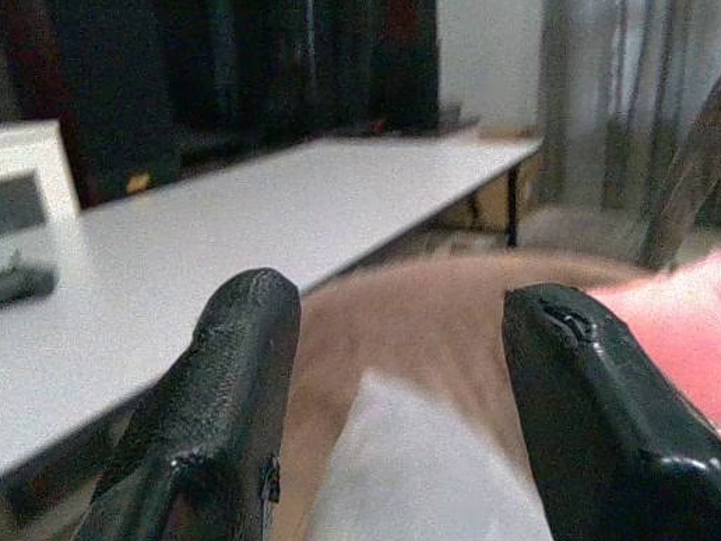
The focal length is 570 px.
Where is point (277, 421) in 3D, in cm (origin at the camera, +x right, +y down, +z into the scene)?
(-1.1, 2.0, 7.8)

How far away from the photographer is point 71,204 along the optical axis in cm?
111.2

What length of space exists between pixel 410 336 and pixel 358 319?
0.056 metres

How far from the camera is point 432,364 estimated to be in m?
0.579

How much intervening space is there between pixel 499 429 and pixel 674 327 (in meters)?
0.198

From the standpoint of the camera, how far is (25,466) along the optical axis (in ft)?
1.369

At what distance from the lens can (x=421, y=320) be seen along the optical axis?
603 mm

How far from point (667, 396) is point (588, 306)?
0.070 feet

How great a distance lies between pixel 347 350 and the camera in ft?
1.776

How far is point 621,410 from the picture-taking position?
0.064m

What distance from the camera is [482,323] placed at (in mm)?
646

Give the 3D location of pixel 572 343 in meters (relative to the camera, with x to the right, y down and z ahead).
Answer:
(0.028, 0.010, 0.076)

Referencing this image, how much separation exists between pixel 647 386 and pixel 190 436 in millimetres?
52

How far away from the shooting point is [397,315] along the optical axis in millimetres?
594

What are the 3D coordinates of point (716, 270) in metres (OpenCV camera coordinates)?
(0.358, 0.000, 0.579)

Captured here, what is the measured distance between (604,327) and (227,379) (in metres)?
0.051

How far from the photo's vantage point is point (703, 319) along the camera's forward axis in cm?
55.3
